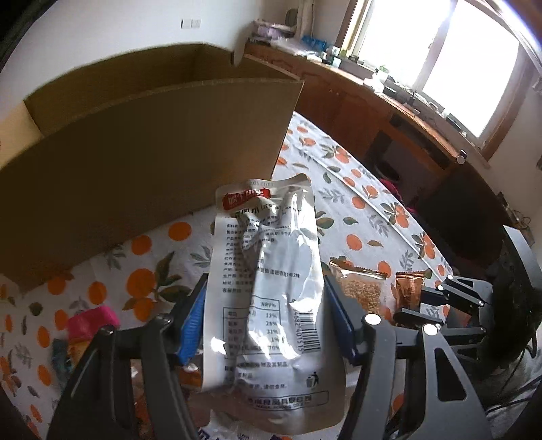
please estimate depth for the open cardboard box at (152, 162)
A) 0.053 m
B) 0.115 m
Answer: B)
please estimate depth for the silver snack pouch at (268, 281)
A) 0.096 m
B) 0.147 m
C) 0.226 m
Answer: A)
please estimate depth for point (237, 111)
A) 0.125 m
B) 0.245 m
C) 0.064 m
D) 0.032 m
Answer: A)
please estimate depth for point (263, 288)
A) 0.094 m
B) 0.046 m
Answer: A)
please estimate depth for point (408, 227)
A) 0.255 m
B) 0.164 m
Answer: A)
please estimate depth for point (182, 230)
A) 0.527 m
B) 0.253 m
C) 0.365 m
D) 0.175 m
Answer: D)
